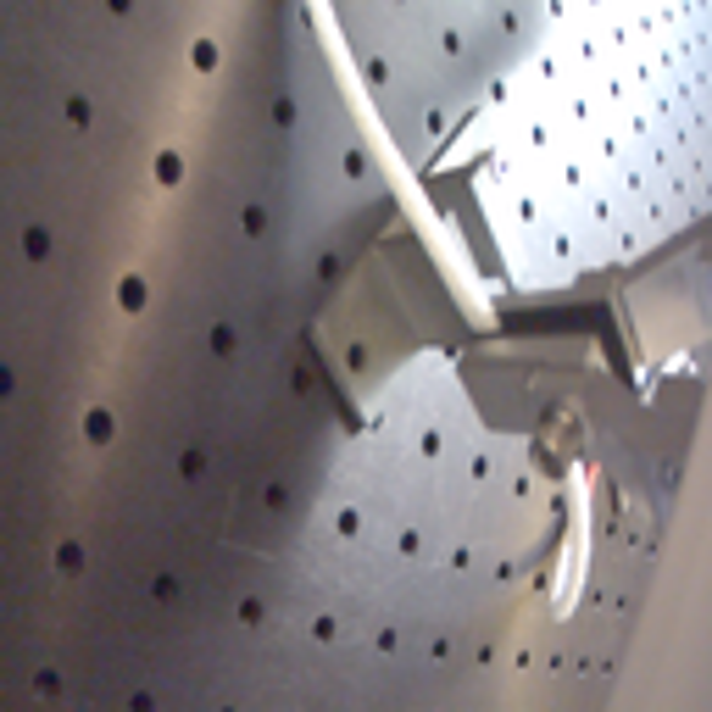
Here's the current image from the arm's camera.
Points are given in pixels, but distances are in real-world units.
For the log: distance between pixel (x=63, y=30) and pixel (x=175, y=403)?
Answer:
Approximately 7.4 centimeters
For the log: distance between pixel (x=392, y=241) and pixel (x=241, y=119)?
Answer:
Approximately 4.9 centimeters
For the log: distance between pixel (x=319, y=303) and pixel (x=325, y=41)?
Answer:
Approximately 5.4 centimeters
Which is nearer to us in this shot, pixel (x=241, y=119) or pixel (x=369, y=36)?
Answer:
Pixel (x=241, y=119)
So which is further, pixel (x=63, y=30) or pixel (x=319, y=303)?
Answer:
Pixel (x=319, y=303)
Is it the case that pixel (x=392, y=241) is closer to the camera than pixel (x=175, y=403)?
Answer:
No
